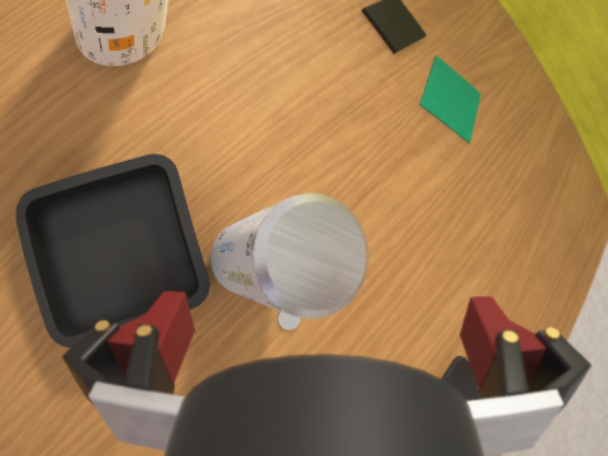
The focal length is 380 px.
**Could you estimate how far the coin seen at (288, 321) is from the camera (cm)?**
28.6 centimetres

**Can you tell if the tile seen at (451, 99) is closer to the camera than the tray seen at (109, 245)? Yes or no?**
No

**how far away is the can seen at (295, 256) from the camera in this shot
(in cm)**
15.2 centimetres

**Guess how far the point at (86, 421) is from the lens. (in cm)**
22.3 centimetres

